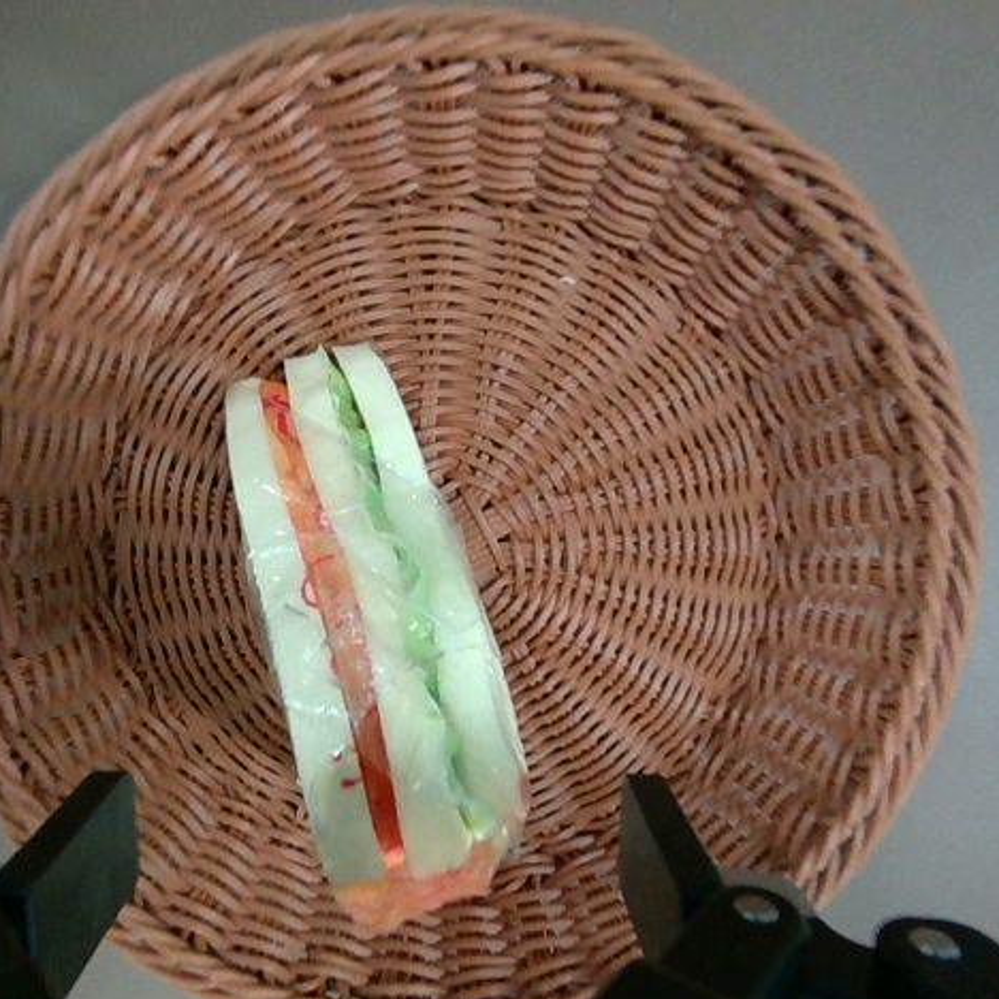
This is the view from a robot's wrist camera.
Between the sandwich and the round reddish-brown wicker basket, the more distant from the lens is the round reddish-brown wicker basket.
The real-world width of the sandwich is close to 5.1 cm.
